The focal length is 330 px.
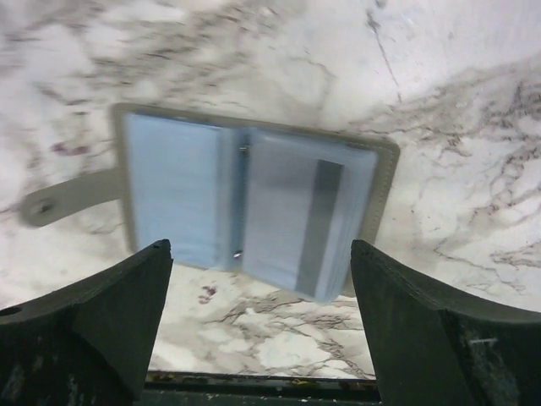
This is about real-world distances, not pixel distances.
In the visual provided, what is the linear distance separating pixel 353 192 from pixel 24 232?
24.1cm

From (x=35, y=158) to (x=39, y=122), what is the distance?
2.7 cm

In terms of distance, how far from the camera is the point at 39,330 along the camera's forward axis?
6.6 cm

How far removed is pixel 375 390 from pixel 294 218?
0.183m

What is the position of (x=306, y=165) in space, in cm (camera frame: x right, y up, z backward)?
(1.7, 2.0, -17.0)

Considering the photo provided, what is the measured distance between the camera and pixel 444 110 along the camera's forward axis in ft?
0.530

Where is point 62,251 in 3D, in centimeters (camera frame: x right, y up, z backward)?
(-15.9, -3.5, -24.9)

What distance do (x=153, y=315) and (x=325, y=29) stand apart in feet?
0.479

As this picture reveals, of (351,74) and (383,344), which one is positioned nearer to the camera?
(383,344)

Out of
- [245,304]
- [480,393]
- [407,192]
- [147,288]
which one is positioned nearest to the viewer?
[480,393]

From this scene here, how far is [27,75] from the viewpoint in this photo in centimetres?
18.8

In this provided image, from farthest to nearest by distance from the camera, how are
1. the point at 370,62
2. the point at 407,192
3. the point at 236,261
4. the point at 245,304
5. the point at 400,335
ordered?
1. the point at 245,304
2. the point at 236,261
3. the point at 407,192
4. the point at 370,62
5. the point at 400,335

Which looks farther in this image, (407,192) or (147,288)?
(407,192)

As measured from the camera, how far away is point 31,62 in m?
0.184

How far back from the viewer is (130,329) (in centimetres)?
10.6

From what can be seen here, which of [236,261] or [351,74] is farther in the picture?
[236,261]

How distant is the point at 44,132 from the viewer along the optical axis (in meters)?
0.203

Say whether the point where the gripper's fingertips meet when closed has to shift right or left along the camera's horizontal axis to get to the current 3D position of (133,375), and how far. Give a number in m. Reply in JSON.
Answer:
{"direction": "left", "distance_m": 0.040}

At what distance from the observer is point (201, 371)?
0.289 meters

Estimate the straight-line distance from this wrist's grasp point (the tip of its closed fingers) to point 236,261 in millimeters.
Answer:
71

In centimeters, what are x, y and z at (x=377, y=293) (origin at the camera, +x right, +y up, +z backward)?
(3.5, -3.0, -11.2)

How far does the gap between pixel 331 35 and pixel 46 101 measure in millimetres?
167

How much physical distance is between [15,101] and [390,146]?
220mm

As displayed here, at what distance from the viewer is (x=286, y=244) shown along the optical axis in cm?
19.1

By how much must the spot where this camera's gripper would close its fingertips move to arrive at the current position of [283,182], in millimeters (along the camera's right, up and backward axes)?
(11, 32, -28)

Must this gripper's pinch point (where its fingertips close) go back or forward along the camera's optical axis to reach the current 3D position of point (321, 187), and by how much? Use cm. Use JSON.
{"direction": "forward", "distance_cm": 2.2}

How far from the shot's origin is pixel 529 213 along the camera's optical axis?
0.178 metres
